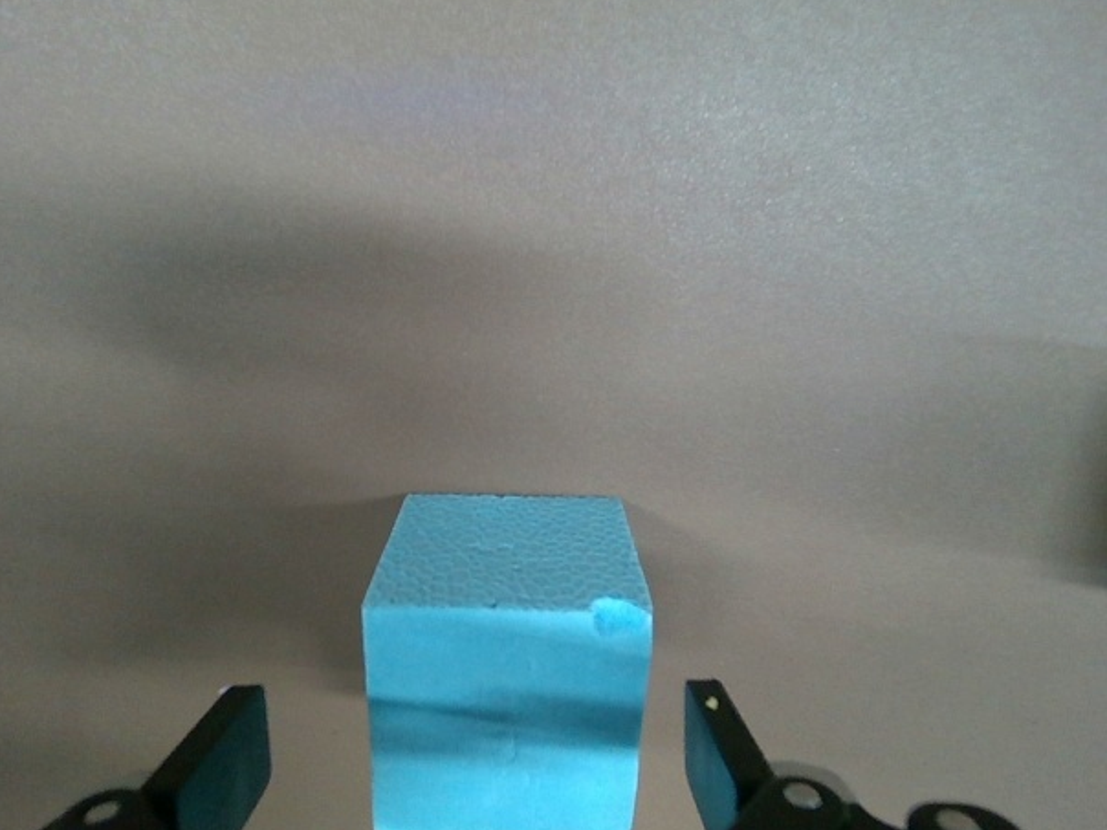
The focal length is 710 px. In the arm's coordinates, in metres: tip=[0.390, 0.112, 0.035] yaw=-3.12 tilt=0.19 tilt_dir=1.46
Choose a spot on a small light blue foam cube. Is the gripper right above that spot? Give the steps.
Small light blue foam cube: pixel (506, 667)
Spot straight below the gripper: (478, 691)
Offset right in the picture ~ 0.007 m
Offset up in the picture ~ 0.018 m
Picture right, in the arm's axes = (cos(yaw), sin(yaw)) = (cos(-3.12), sin(-3.12)) = (-1.000, -0.022)
Picture up, in the arm's axes = (-sin(yaw), cos(yaw)) = (0.022, -1.000)
Move = offset right * picture right + offset up * picture up = 0.007 * (-1.000, -0.022) + 0.018 * (0.022, -1.000) = (-0.007, -0.018) m
Target = tip + move = (0.390, 0.112) + (-0.007, -0.018) = (0.383, 0.094) m
Distance to move = sqrt((-0.007)**2 + (-0.018)**2) = 0.019 m
Lined up (within 0.02 m)? 0.019 < 0.02, so yes
